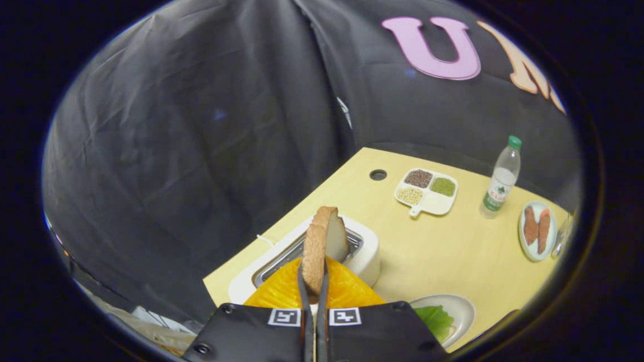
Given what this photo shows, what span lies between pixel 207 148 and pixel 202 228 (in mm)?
344

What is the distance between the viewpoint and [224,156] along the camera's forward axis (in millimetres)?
561

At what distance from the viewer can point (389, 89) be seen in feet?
1.69

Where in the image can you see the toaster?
(364, 254)

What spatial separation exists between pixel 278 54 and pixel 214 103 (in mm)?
307

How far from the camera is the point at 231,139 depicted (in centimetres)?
56.1

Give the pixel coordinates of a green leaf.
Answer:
[435, 319]

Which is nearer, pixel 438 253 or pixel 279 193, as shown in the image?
pixel 438 253

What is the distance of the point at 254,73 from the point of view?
510 millimetres

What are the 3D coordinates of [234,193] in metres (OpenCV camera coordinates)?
(-0.321, 0.048, 0.621)

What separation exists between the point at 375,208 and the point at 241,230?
1.772ft

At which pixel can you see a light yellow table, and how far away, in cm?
(440, 254), 28.4 cm

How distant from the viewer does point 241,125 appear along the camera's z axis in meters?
0.56

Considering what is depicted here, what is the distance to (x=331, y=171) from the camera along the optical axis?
81.8 centimetres

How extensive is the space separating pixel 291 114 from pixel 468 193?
668 mm

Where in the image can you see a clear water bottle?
(501, 179)

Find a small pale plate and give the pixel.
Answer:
(459, 310)

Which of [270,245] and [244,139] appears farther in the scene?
[244,139]

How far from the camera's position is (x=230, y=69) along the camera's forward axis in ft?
1.50

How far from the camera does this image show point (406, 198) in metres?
0.41

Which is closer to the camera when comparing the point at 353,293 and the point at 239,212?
the point at 353,293

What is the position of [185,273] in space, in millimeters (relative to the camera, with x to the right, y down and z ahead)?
(-597, 457, 537)
